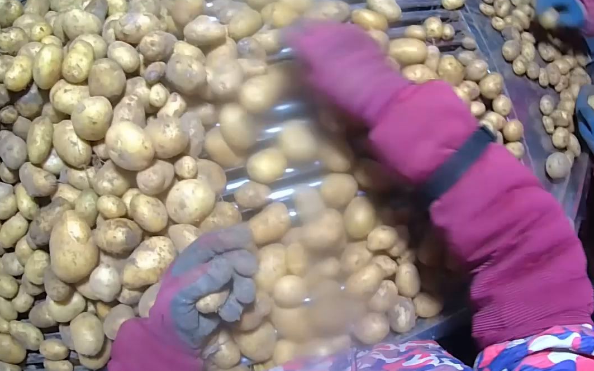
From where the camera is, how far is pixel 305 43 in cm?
34.6

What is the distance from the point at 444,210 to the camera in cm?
28.9

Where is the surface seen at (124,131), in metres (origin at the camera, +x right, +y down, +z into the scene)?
(-0.194, -0.059, 0.348)

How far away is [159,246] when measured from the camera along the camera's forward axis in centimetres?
38.7

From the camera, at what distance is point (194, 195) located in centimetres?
39.9

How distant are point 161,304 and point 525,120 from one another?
0.700 m

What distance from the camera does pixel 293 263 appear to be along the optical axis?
0.428 metres

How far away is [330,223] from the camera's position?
407 millimetres

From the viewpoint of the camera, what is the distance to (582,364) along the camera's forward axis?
0.149 metres

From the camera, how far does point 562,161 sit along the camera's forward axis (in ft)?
1.616

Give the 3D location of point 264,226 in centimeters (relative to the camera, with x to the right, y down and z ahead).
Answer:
(-4.0, 5.2, 42.9)

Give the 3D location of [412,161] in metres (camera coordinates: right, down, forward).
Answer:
(0.105, -0.021, 0.302)

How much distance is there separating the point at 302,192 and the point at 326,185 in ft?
0.114

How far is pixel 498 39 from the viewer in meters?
0.561
